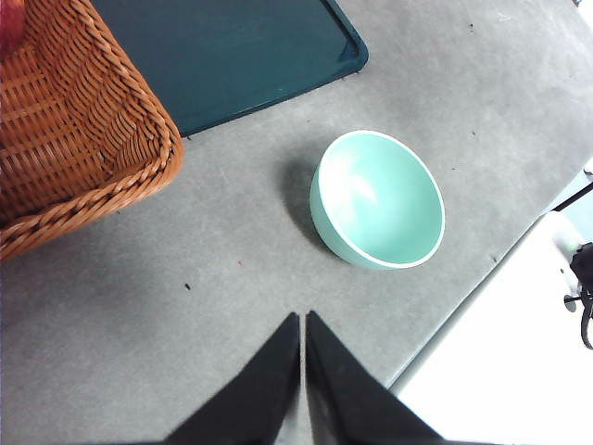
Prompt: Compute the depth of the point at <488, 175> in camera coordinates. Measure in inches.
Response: 19.6 inches

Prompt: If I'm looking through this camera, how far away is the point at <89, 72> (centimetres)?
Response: 28.0 centimetres

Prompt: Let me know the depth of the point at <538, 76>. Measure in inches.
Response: 25.2 inches

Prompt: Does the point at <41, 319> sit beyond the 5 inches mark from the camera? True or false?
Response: True

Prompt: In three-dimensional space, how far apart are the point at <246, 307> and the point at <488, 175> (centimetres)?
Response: 34.1 centimetres

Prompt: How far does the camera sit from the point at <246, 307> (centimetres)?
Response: 31.3 centimetres

